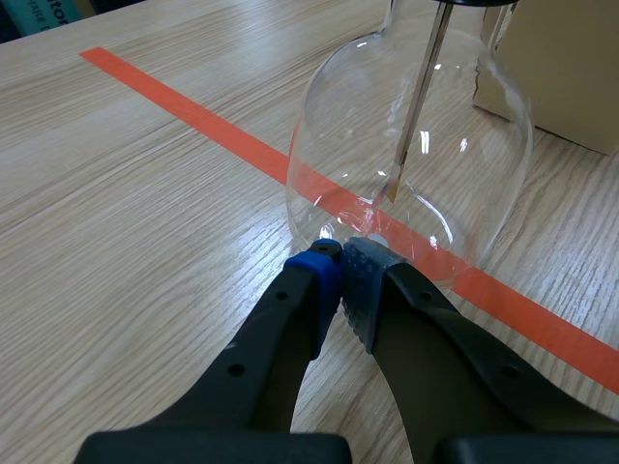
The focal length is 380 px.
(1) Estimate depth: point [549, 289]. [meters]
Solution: 0.180 meters
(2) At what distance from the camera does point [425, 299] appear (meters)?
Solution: 0.092 meters
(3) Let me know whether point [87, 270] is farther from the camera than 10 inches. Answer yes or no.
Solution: No
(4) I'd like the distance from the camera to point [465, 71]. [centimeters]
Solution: 11.0 centimeters
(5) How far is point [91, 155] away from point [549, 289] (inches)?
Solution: 10.3 inches
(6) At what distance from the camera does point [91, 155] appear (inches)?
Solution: 9.0 inches
